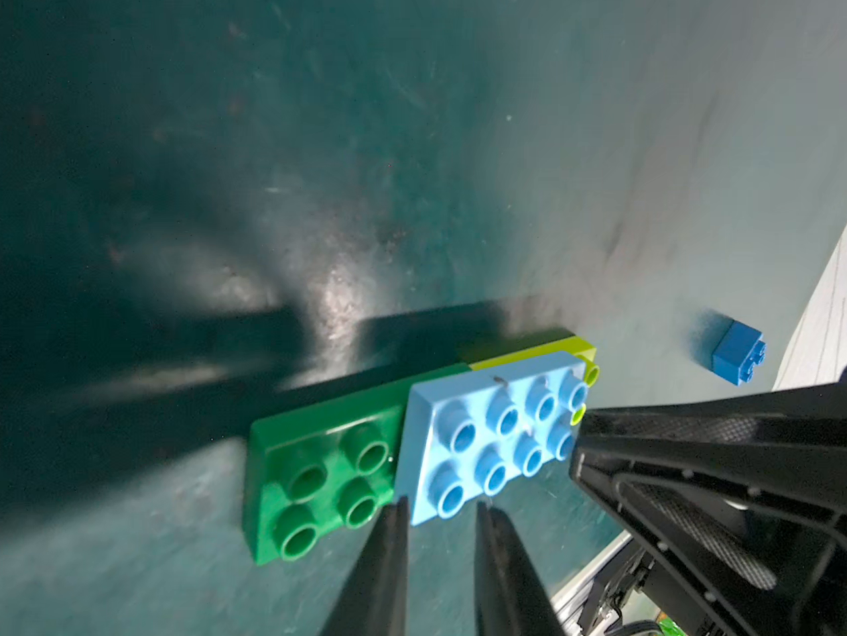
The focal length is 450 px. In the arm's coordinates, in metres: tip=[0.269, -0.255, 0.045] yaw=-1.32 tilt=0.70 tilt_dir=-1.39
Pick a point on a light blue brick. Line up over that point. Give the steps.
Light blue brick: pixel (486, 421)
Going straight down, the gripper lands at: (384, 459)
Offset right in the picture ≈ 0.026 m
Offset up in the picture ≈ 0.002 m
Picture right, in the arm's axes = (cos(yaw), sin(yaw)) = (cos(-1.32), sin(-1.32)) = (0.248, -0.969)
Picture up, in the arm's axes = (-sin(yaw), cos(yaw)) = (0.969, 0.248)
Move = offset right × picture right + offset up × picture up = 0.026 × (0.248, -0.969) + 0.002 × (0.969, 0.248) = (0.008, -0.025) m
New position = tip + move = (0.269, -0.255) + (0.008, -0.025) = (0.277, -0.280) m
Length of the move = √(0.008² + (-0.025)²) = 0.026 m
Lined up before the move (within 0.02 m)? 0.026 ≥ 0.02, so no
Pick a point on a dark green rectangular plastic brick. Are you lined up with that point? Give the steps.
Dark green rectangular plastic brick: pixel (321, 452)
Going straight down, the gripper lands at: (384, 459)
Offset right in the picture ≈ -0.014 m
Offset up in the picture ≈ 0.010 m
Picture right, in the arm's axes = (cos(yaw), sin(yaw)) = (cos(-1.32), sin(-1.32)) = (0.248, -0.969)
Picture up, in the arm's axes = (-sin(yaw), cos(yaw)) = (0.969, 0.248)
Move = offset right × picture right + offset up × picture up = -0.014 × (0.248, -0.969) + 0.010 × (0.969, 0.248) = (0.006, 0.016) m
New position = tip + move = (0.269, -0.255) + (0.006, 0.016) = (0.275, -0.239) m
Length of the move = √(0.006² + 0.016²) = 0.017 m
Lined up (within 0.02 m)? 0.017 < 0.02, so yes
